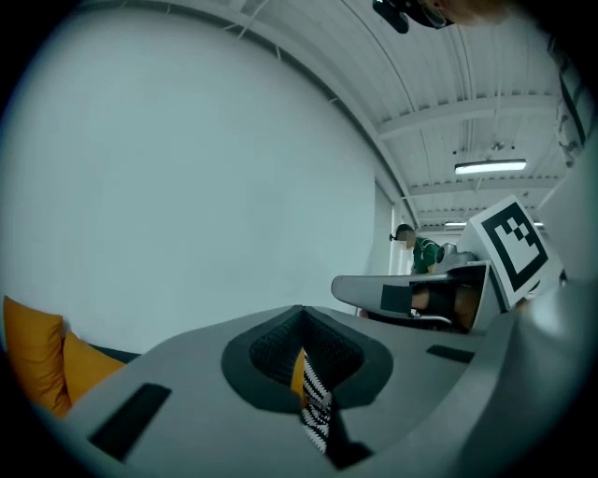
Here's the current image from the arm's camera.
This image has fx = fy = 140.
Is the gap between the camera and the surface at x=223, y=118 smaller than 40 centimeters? no
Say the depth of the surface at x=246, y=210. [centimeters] Maybe 59.9 centimeters.
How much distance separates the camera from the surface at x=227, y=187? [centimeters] Somewhere near 54.0 centimeters.
